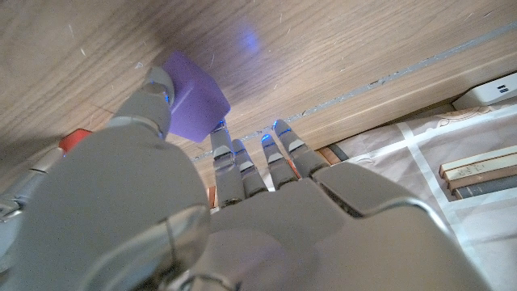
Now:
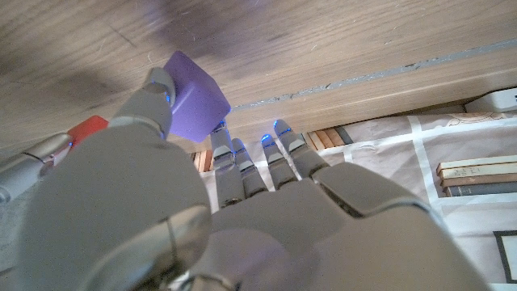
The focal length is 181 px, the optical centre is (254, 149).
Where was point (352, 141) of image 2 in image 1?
[347, 156]
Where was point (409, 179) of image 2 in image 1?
[413, 187]
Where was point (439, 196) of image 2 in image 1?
[449, 199]
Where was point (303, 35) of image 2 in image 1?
[261, 79]
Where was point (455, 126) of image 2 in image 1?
[446, 126]
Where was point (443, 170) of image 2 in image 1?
[446, 171]
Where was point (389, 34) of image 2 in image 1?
[340, 63]
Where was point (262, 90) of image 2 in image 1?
[242, 127]
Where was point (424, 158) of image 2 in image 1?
[423, 162]
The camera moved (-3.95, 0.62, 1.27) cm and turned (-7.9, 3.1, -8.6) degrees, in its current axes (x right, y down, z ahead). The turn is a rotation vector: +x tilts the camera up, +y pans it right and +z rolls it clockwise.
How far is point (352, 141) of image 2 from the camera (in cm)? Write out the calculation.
Same point in image 1: (347, 156)
Lens distortion: small
Corrected for the turn = (347, 156) rotated by (7.9, -3.1, 8.6) degrees = (335, 144)
Shift in x = 335 - 352 = -17 px
Pixels from centre = 335 - 254 = 81 px
Depth = (focal length · move right - pixels from centre · move ahead) / shift = (181 · (-3.95) - 81 · 1.27) / (-17) = (-714.95 - 102.87) / (-17) = -817.82 / (-17) = 48.1 cm
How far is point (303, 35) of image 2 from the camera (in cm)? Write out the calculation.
Same point in image 1: (261, 79)
Lens distortion: small, but non-square pixels can throw off triangulation
Depth ≈ 18.5 cm
